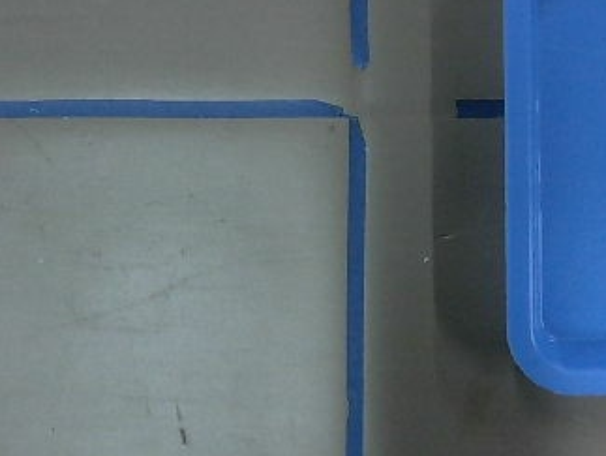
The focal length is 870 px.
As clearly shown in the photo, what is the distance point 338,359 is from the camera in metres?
0.516

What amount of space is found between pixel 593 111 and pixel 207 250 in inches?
9.27

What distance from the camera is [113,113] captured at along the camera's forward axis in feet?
1.651

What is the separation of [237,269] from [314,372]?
3.00 inches

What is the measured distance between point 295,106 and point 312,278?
0.101m

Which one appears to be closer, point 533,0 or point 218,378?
point 533,0

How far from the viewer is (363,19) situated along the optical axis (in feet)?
1.610

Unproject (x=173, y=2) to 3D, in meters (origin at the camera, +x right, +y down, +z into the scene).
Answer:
(-0.074, -0.129, 0.494)

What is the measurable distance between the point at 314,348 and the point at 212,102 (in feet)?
0.511

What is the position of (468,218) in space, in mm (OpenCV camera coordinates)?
(95, -6, 503)

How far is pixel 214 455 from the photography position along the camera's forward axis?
526mm

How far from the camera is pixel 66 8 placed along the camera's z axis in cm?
49.7

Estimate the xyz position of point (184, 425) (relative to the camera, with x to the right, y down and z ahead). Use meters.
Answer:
(-0.071, 0.117, 0.525)

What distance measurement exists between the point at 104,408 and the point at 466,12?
0.314 m

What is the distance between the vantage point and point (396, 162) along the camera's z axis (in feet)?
1.641

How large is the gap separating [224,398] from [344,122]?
0.178 m

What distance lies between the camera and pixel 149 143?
50.4 cm

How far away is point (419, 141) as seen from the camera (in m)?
0.498

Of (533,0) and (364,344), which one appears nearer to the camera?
(533,0)

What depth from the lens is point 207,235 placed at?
1.673 ft
